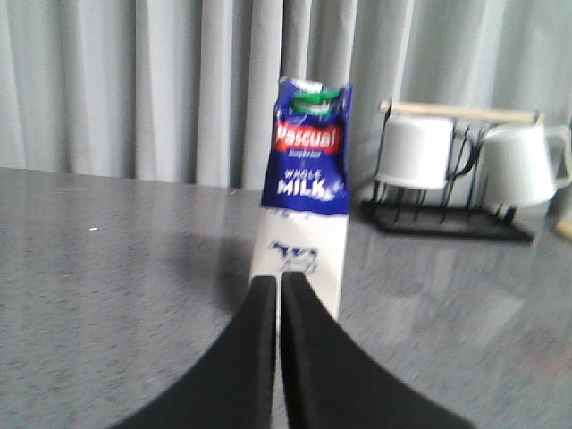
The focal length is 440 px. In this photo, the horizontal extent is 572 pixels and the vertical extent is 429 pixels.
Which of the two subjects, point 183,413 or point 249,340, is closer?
point 183,413

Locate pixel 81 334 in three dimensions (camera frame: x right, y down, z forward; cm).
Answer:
(-15.4, 10.5, 33.3)

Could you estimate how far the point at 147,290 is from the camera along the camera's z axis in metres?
0.40

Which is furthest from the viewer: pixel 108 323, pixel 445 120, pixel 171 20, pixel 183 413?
pixel 171 20

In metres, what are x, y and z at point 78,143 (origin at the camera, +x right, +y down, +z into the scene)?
(-0.349, -0.086, 0.738)

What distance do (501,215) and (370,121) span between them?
26.1 centimetres

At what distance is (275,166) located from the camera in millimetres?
318

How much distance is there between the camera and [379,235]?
0.60 m

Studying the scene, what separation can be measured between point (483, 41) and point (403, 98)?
14.7 cm

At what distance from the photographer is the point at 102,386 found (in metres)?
0.28

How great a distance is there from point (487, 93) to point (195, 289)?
590 mm

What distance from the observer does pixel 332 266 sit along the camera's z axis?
1.098 feet

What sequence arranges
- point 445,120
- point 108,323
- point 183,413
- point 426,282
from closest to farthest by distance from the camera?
point 183,413 → point 108,323 → point 426,282 → point 445,120

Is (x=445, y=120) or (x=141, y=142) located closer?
(x=445, y=120)

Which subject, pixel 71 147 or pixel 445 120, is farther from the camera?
pixel 71 147

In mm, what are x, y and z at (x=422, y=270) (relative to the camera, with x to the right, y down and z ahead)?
(156, 87, 506)

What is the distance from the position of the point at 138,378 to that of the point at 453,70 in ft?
2.12

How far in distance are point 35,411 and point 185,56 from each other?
586mm

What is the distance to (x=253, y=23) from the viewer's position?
0.70 metres

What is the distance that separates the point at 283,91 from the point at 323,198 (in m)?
0.09

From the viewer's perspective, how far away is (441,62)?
28.59 inches

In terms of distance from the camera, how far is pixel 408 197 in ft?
2.36

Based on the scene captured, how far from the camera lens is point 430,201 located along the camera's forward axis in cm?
72.9
